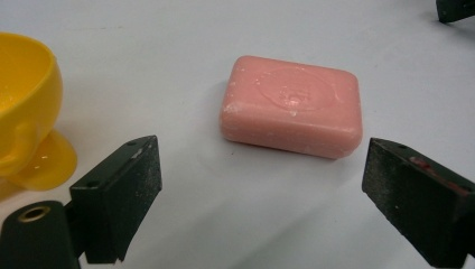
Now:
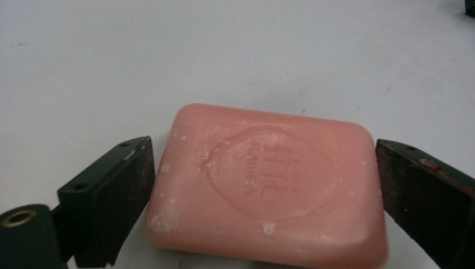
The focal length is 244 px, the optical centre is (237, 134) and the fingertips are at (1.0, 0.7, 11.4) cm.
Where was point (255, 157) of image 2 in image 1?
[285, 81]
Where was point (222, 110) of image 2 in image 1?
[263, 59]
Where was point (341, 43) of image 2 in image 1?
[343, 36]
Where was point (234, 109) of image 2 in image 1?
[270, 60]
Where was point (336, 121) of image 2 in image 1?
[335, 71]
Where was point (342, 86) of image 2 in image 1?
[342, 62]
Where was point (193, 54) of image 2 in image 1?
[237, 36]
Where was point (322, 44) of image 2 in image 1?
[329, 36]
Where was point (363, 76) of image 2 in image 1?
[358, 57]
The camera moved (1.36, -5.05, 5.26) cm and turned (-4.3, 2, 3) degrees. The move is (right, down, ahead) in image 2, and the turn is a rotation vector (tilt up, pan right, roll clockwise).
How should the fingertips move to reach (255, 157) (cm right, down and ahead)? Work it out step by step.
In image 1: (285, 81)
Lens distortion: small
Corrected for the turn = (285, 81) rotated by (4.3, -2, -3) degrees = (274, 60)
Disparity in y = 60 - 157 = -97 px
Pixels from centre = 60 - 134 = -74 px
Depth = (focal length * move down - pixels from centre * move ahead) / disparity = (244 * (-5.05) - (-74) * 5.26) / (-97) = (-1232.2 - (-389.24)) / (-97) = -842.96 / (-97) = 8.7 cm
Right of the camera = (x - centre x) * depth / focal length = (255 - 237) * 8.7 / 244 = 0.6 cm
Down from the camera = (y - centre y) * depth / focal length = (157 - 134) * 8.7 / 244 = 0.8 cm
Offset = (right, down, depth) - fingertips = (0.6, 0.8, 8.7) - (1.0, 0.7, 11.4) = (-0.4, 0.1, -2.7) cm
Between the fingers? maybe
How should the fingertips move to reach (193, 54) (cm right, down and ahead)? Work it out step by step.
In image 1: (237, 36)
Lens distortion: small
Corrected for the turn = (237, 36) rotated by (4.3, -2, -3) degrees = (223, 14)
Disparity in y = 14 - 54 = -40 px
Pixels from centre = 14 - 134 = -120 px
Depth = (focal length * move down - pixels from centre * move ahead) / disparity = (244 * (-5.05) - (-120) * 5.26) / (-40) = (-1232.2 - (-631.2)) / (-40) = -601 / (-40) = 15.0 cm
Right of the camera = (x - centre x) * depth / focal length = (193 - 237) * 15.0 / 244 = -2.7 cm
Down from the camera = (y - centre y) * depth / focal length = (54 - 134) * 15.0 / 244 = -4.9 cm
Offset = (right, down, depth) - fingertips = (-2.7, -4.9, 15.0) - (1.0, 0.7, 11.4) = (-3.7, -5.6, 3.6) cm
Between the fingers? no
